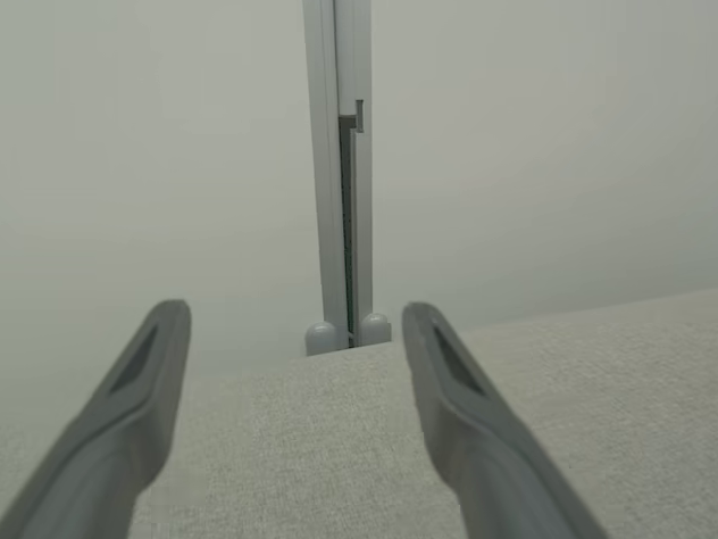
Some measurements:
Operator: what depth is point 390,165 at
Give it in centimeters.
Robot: Approximately 63.7 centimetres
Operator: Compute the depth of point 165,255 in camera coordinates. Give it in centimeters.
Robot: Approximately 60.1 centimetres
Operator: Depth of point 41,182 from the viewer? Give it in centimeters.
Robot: Approximately 54.1 centimetres
